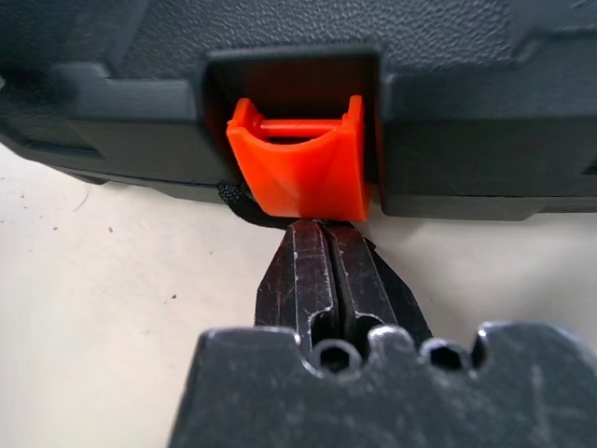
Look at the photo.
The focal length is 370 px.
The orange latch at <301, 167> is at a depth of 2.8 in.
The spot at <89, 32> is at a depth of 3.1 in.
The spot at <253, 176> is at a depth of 3.0 in.
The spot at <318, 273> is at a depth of 2.7 in.
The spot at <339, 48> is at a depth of 2.4 in.
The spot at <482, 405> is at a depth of 1.7 in.
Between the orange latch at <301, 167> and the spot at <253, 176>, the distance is 0.5 in.
